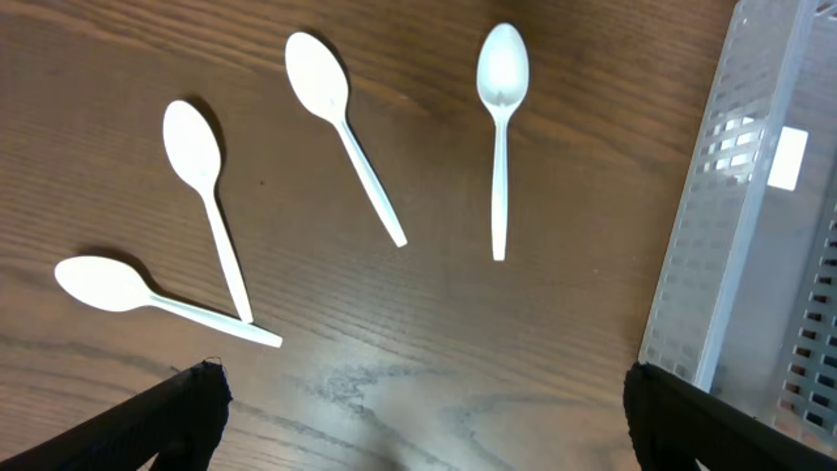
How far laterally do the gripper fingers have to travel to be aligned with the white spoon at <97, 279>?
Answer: Approximately 24.0 centimeters left.
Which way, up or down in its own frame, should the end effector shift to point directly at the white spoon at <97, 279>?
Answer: It's down.
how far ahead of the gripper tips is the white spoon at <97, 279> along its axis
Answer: About 19.4 centimeters, forward only.
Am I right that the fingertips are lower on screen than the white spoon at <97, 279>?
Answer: Yes.
